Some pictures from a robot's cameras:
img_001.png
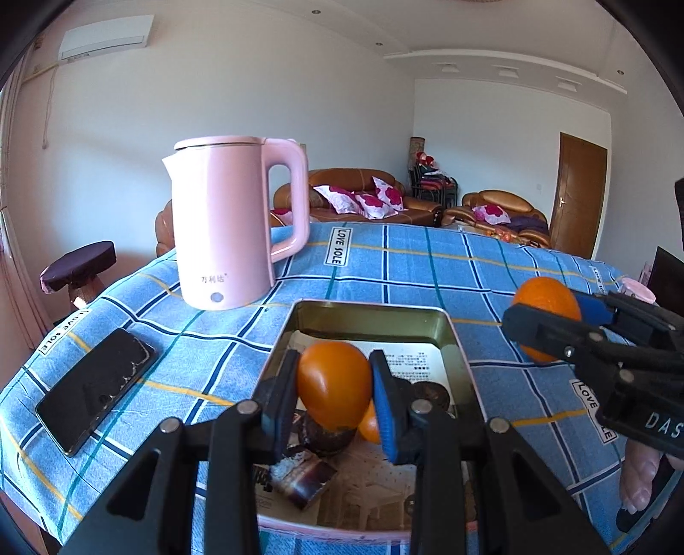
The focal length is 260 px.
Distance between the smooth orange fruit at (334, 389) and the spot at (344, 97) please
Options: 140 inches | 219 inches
140 inches
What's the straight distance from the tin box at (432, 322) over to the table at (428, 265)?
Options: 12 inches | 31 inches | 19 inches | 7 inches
7 inches
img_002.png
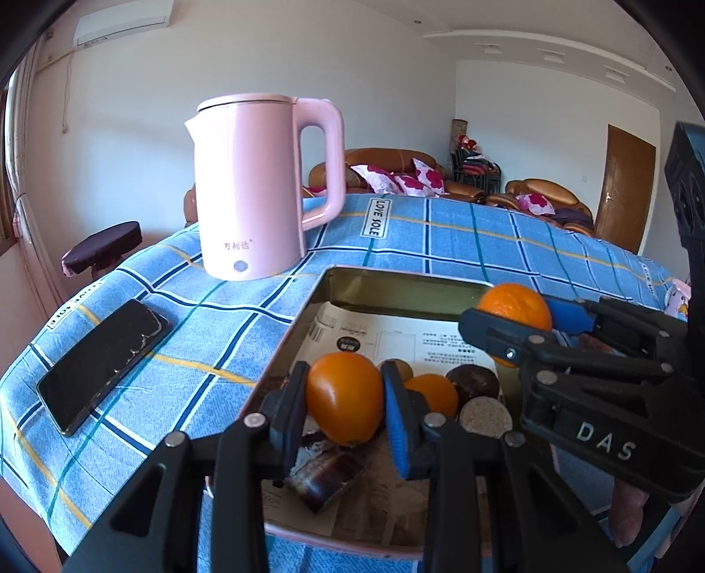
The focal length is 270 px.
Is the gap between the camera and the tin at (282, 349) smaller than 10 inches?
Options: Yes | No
Yes
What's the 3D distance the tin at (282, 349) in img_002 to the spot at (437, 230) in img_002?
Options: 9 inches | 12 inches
12 inches
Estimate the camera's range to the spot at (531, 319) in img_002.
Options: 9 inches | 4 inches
4 inches
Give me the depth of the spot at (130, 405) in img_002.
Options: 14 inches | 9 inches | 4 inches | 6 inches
6 inches
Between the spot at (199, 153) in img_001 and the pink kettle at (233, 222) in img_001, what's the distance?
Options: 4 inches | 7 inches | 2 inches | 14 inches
4 inches
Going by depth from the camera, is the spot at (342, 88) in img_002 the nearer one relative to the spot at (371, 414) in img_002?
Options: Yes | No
No
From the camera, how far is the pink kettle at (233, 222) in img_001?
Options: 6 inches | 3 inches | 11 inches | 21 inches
11 inches
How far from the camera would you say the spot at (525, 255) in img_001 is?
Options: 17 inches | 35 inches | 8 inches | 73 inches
17 inches
